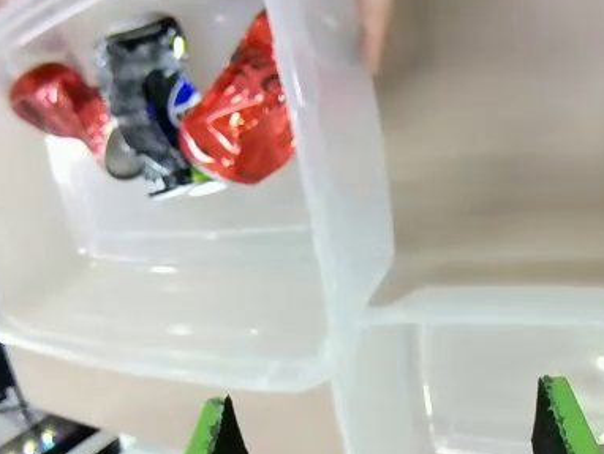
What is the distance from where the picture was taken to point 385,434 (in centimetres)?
42.6

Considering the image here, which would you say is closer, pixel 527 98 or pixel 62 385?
pixel 527 98

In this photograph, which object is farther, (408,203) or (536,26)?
(408,203)

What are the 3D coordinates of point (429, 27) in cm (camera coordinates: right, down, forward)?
(8.6, -14.1, 38.1)

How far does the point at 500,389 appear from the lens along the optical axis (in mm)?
426

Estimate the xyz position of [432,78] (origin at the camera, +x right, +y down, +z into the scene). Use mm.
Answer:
(90, -106, 390)

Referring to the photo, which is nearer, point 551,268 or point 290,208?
point 551,268

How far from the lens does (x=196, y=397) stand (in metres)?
0.610

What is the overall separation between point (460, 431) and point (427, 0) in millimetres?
346

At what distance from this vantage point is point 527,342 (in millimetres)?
403

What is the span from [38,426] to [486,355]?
8.032 feet

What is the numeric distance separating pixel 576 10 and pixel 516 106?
0.079 m

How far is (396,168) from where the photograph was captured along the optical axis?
1.383 feet

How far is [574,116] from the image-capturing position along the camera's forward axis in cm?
34.6

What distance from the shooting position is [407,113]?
40.6cm

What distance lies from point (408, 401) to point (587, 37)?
0.317 m

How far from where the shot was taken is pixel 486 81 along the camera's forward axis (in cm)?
37.1
